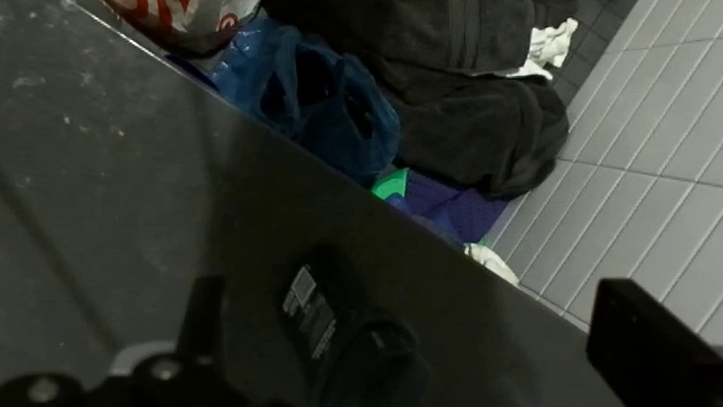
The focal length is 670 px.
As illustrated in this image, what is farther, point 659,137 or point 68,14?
point 659,137

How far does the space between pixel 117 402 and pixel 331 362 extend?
122 mm

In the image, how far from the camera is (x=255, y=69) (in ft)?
3.310

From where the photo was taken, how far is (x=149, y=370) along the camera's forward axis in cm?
10.9

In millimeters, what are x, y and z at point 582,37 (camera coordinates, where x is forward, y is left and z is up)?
(1367, -426, 321)

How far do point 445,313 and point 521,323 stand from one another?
0.140ft

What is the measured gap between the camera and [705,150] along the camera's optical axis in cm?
96.2

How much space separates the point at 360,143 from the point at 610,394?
2.244 ft

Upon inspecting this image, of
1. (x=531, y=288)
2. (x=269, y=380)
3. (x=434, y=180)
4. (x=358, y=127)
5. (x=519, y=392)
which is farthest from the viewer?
(x=434, y=180)

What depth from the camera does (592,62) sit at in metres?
1.381

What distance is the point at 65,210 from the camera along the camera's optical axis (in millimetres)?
304

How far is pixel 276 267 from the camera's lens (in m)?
0.331

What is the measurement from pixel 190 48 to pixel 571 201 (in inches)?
27.52

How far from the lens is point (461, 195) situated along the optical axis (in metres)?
1.313

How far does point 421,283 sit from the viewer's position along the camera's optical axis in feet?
1.142

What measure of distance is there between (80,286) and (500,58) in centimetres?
104.1

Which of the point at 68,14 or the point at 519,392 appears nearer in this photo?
the point at 68,14

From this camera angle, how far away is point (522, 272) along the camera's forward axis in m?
1.177

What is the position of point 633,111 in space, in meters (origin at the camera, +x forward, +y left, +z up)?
(1.166, -0.445, 0.151)

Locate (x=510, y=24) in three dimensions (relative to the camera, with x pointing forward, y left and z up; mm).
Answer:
(1215, -256, 313)

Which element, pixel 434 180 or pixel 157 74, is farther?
pixel 434 180

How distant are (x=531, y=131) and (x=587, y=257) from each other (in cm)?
30.9

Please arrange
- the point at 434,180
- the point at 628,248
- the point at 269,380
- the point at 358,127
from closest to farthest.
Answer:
the point at 269,380 → the point at 628,248 → the point at 358,127 → the point at 434,180
